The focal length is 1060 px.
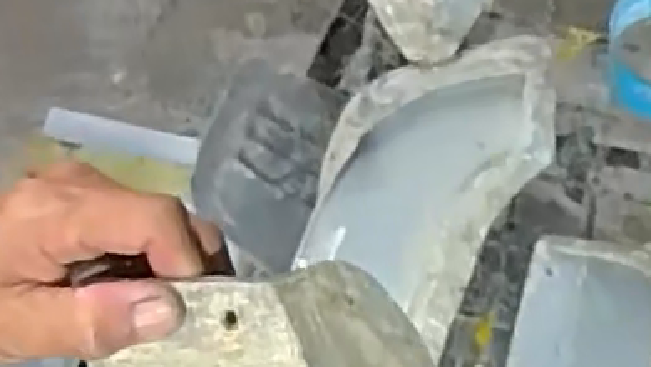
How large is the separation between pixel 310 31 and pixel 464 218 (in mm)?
1074

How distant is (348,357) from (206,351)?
45 millimetres

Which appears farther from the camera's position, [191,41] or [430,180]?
[191,41]

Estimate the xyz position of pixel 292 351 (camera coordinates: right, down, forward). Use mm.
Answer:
(-10, 50, 316)

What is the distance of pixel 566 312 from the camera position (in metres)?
0.770

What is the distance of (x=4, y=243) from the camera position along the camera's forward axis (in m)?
0.320

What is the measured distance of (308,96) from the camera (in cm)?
148.3

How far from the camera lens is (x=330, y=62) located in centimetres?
142.1

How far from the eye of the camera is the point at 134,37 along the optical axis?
1736 mm

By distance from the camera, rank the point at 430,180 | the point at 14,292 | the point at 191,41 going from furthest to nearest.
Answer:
1. the point at 191,41
2. the point at 430,180
3. the point at 14,292

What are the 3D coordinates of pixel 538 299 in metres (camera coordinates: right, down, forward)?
(0.149, 0.083, 0.769)

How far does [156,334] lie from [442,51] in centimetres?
51.4

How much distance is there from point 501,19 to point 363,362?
54.1 centimetres

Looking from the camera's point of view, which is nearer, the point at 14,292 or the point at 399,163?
the point at 14,292

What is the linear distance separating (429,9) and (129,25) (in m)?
1.025

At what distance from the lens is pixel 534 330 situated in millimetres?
762

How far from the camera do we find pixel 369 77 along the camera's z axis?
0.807 m

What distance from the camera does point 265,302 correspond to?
0.315 m

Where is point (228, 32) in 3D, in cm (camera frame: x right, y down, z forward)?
(-16.1, -24.7, 175.5)

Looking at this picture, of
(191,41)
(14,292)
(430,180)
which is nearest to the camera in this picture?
(14,292)

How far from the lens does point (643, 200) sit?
81.8cm

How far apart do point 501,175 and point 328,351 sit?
0.456 meters
